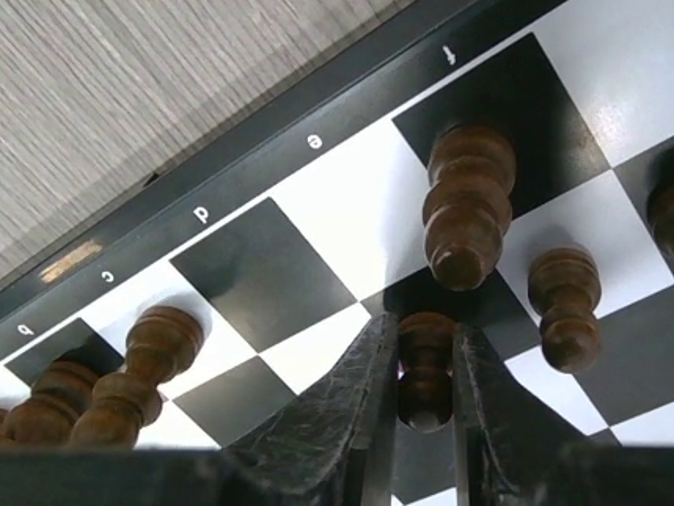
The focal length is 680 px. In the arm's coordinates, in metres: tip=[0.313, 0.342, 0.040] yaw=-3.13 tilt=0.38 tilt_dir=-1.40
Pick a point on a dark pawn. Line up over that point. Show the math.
Dark pawn: at (428, 368)
Where the gripper would land: (423, 334)
Offset right in the image ~ 0.002 m
Offset up in the image ~ 0.001 m
Image right, in the arm's axes = (cos(yaw), sin(yaw)) = (cos(-3.13), sin(-3.13)) = (-1.000, -0.012)
Image up, in the arm's axes = (-sin(yaw), cos(yaw)) = (0.012, -1.000)
Move = offset right * image right + offset up * image up = 0.002 * (-1.000, -0.012) + 0.001 * (0.012, -1.000) = (-0.002, -0.001) m
New position = tip + move = (0.313, 0.342) + (-0.002, -0.001) = (0.311, 0.341) m
Distance to move = sqrt((-0.002)**2 + (-0.001)**2) = 0.002 m
Lined up before the move (within 0.02 m)? 0.002 < 0.02, so yes
